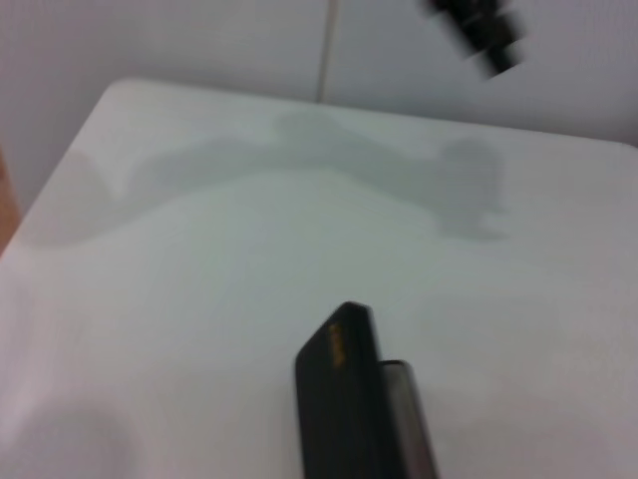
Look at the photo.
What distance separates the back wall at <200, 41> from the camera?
63.9cm
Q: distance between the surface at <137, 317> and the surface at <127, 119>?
27.7cm
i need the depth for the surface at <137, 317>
44.5cm
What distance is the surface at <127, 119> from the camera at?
63.9cm
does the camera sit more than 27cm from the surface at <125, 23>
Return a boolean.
true
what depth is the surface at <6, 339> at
41.3cm
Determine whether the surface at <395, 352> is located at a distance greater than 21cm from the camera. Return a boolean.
true
